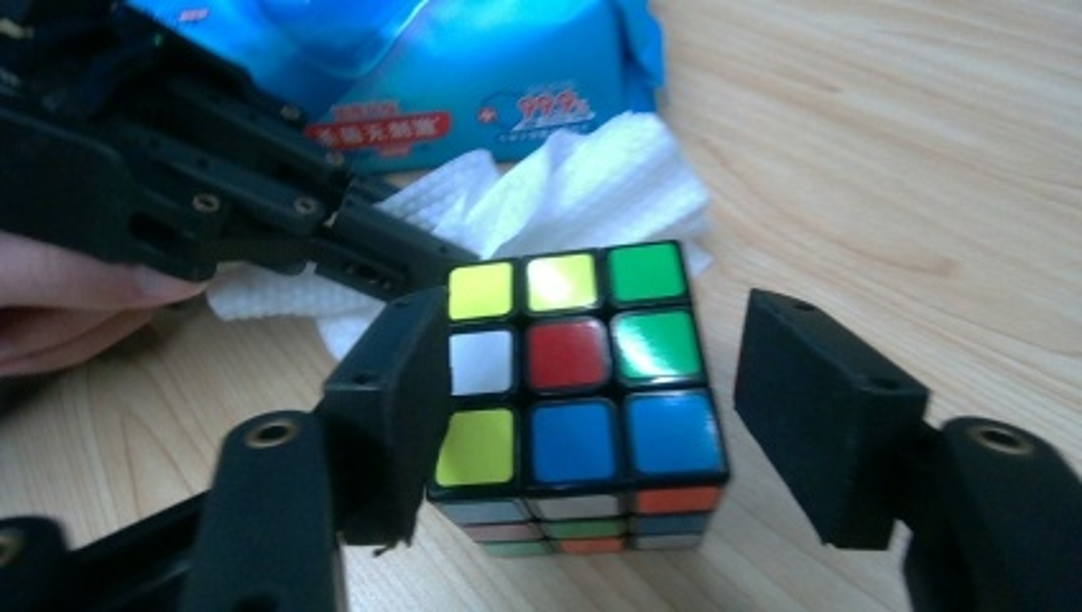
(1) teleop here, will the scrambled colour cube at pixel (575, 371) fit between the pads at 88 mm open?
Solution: yep
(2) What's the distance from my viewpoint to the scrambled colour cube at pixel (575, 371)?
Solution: The z-distance from the camera to the scrambled colour cube at pixel (575, 371) is 93 mm.
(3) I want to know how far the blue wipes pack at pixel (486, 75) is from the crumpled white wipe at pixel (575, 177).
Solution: The blue wipes pack at pixel (486, 75) and the crumpled white wipe at pixel (575, 177) sit about 62 mm from each other.
